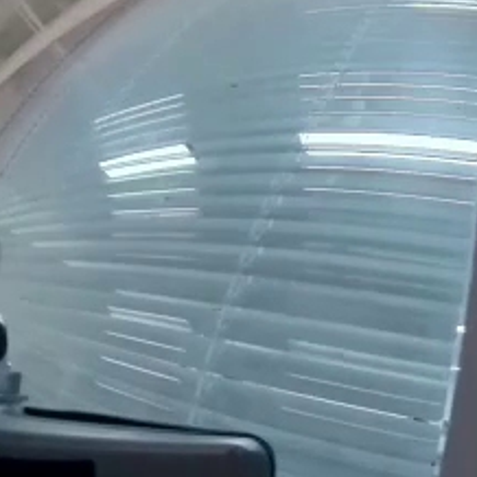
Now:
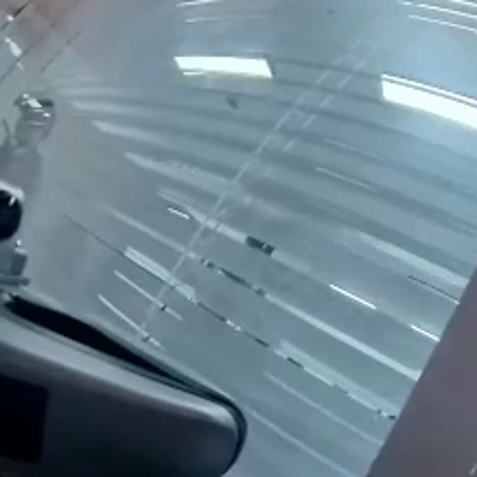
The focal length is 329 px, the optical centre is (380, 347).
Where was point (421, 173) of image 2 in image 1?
[364, 215]
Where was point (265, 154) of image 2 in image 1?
[215, 234]
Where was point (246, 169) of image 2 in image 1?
[201, 253]
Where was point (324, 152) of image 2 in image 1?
[270, 218]
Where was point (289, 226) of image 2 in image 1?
[256, 286]
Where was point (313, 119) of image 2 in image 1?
[251, 189]
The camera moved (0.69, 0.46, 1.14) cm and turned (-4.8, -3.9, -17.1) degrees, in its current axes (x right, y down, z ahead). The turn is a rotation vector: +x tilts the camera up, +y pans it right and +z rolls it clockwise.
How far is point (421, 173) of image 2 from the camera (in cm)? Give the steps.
In image 1: (364, 215)
Lens distortion: too large to triangulate
Depth by eye ≈ 17.4 cm
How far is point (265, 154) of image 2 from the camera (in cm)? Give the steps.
In image 1: (215, 234)
Lens distortion: too large to triangulate
Depth by eye ≈ 19.0 cm
